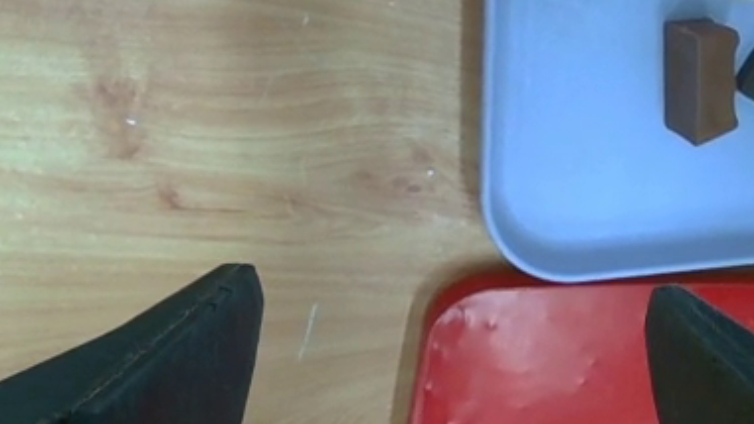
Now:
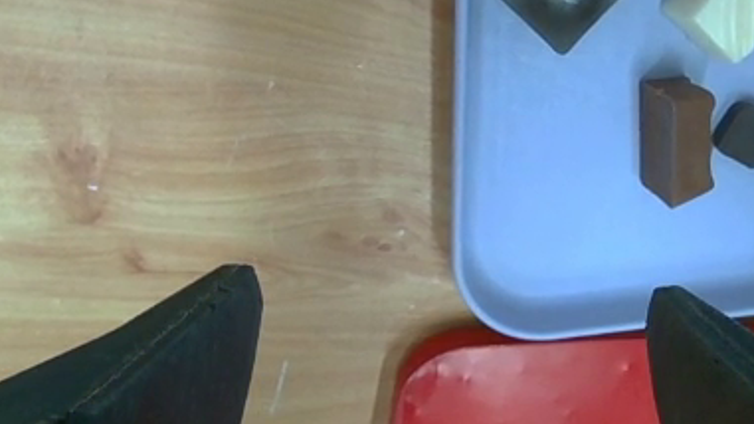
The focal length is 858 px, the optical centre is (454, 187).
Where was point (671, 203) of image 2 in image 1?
[696, 141]
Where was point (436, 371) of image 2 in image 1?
[462, 317]
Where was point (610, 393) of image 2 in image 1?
[633, 342]
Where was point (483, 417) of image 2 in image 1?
[508, 364]
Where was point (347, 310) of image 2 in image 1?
[376, 252]
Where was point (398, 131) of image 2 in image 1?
[428, 70]
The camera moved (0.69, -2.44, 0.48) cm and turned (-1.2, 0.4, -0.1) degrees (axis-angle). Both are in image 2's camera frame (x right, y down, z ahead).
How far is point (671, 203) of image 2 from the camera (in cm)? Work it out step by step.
In image 1: (696, 141)
Lens distortion: small
Without the rotation = (696, 141) rotated by (1.2, -0.4, 0.1) degrees = (690, 123)
Parallax in y = 123 − 203 = -80 px
Pixels from centre = 123 − 187 = -64 px
Depth = (focal length × move down − pixels from centre × move ahead) ÷ parallax = (858 × (-2.44) − (-64) × 0.48) ÷ (-80) = (-2093.52 − (-30.72)) ÷ (-80) = -2062.8 ÷ (-80) = 25.8 cm
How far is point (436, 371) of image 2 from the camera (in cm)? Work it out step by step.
In image 1: (462, 317)
Lens distortion: small
Without the rotation = (462, 317) rotated by (1.2, -0.4, 0.1) degrees = (456, 299)
Parallax in y = 299 − 371 = -72 px
Pixels from centre = 299 − 187 = 112 px
Depth = (focal length × move down − pixels from centre × move ahead) ÷ parallax = (858 × (-2.44) − 112 × 0.48) ÷ (-72) = (-2093.52 − 53.76) ÷ (-72) = -2147.28 ÷ (-72) = 29.8 cm
